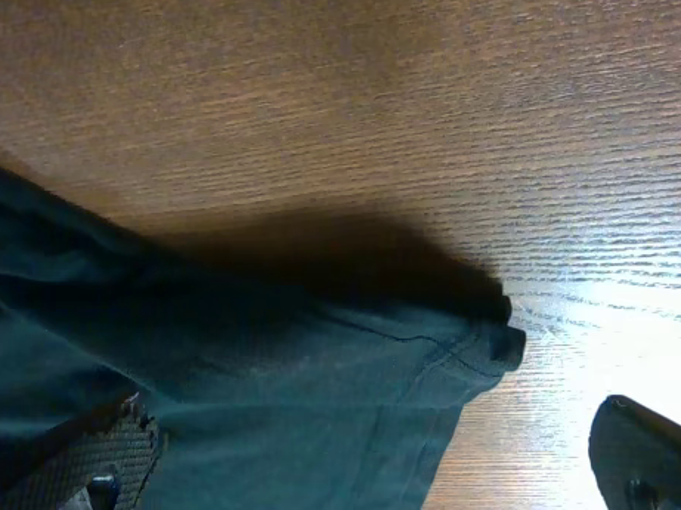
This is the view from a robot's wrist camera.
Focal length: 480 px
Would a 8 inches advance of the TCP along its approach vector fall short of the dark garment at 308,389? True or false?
False

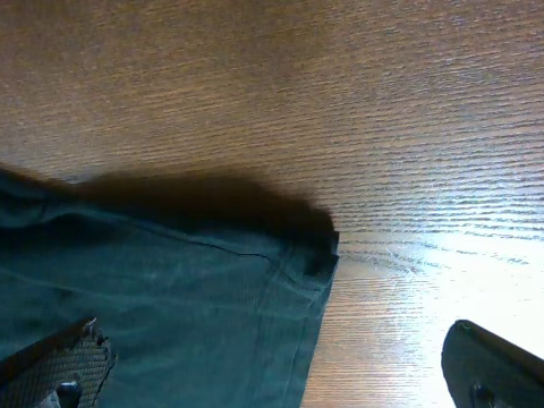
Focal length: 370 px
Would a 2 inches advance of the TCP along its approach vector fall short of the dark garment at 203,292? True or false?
True

